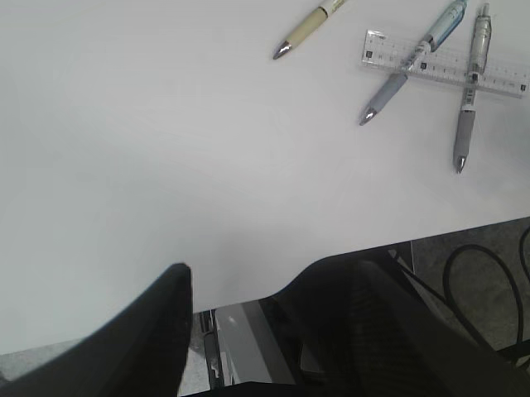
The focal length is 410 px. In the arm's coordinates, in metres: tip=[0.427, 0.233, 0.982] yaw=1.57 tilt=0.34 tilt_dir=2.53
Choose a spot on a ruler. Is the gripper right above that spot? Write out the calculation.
Ruler: pixel (385, 51)
Where the gripper would land: (216, 200)
Offset right in the image ≈ 0.145 m
Offset up in the image ≈ 0.126 m
Image right, in the arm's axes = (cos(yaw), sin(yaw)) = (cos(1.57), sin(1.57)) = (0.001, 1.000)
Image up, in the arm's axes = (-sin(yaw), cos(yaw)) = (-1.000, 0.001)
Move = offset right * image right + offset up * image up = 0.145 * (0.001, 1.000) + 0.126 * (-1.000, 0.001) = (-0.126, 0.145) m
New position = tip + move = (0.427, 0.233) + (-0.126, 0.145) = (0.301, 0.378) m
Distance to move = sqrt((-0.126)^2 + 0.145^2) = 0.192 m
Lined up (within 0.02 m)? 0.192 >= 0.02, so no
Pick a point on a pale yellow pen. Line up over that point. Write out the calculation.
Pale yellow pen: pixel (296, 36)
Where the gripper would land: (216, 200)
Offset right in the image ≈ 0.064 m
Offset up in the image ≈ 0.132 m
Image right, in the arm's axes = (cos(yaw), sin(yaw)) = (cos(1.57), sin(1.57)) = (0.001, 1.000)
Image up, in the arm's axes = (-sin(yaw), cos(yaw)) = (-1.000, 0.001)
Move = offset right * image right + offset up * image up = 0.064 * (0.001, 1.000) + 0.132 * (-1.000, 0.001) = (-0.132, 0.064) m
New position = tip + move = (0.427, 0.233) + (-0.132, 0.064) = (0.295, 0.297) m
Distance to move = sqrt((-0.132)^2 + 0.064^2) = 0.147 m
Lined up before the move (within 0.02 m)? 0.147 >= 0.02, so no
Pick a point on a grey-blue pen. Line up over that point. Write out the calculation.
Grey-blue pen: pixel (451, 16)
Where the gripper would land: (216, 200)
Offset right in the image ≈ 0.202 m
Offset up in the image ≈ 0.157 m
Image right, in the arm's axes = (cos(yaw), sin(yaw)) = (cos(1.57), sin(1.57)) = (0.001, 1.000)
Image up, in the arm's axes = (-sin(yaw), cos(yaw)) = (-1.000, 0.001)
Move = offset right * image right + offset up * image up = 0.202 * (0.001, 1.000) + 0.157 * (-1.000, 0.001) = (-0.157, 0.202) m
New position = tip + move = (0.427, 0.233) + (-0.157, 0.202) = (0.270, 0.435) m
Distance to move = sqrt((-0.157)^2 + 0.202^2) = 0.256 m
Lined up before the move (within 0.02 m)? 0.256 >= 0.02, so no
